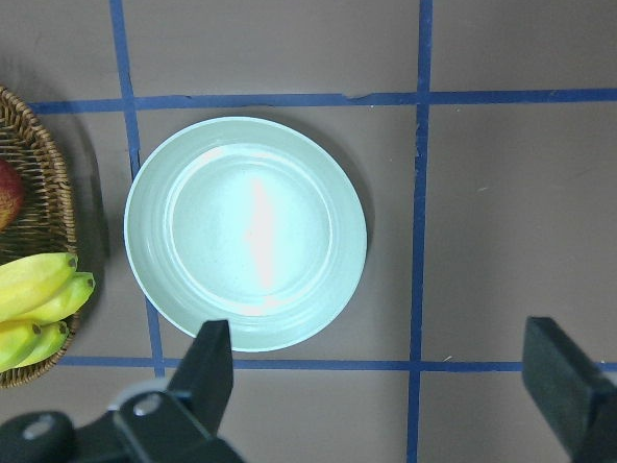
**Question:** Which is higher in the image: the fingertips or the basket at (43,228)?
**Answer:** In the image, the basket at (43,228) appears higher than the fingertips.

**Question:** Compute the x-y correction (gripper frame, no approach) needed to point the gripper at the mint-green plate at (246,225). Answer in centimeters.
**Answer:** The in-plane displacement from the gripper axis to the mint-green plate at (246,225) amounts to 10 cm to the left and 3 cm down.

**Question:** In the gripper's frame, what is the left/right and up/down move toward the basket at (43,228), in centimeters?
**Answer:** The alignment correction needed for the basket at (43,228) in the gripper frame is 28 cm to the left and 3 cm down.

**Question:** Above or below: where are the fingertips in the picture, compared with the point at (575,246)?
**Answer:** In the picture, the fingertips are below the point at (575,246).

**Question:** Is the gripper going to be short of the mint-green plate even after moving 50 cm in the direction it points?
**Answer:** Nope.

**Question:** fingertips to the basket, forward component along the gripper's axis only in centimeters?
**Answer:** 26 cm in the pointing direction.

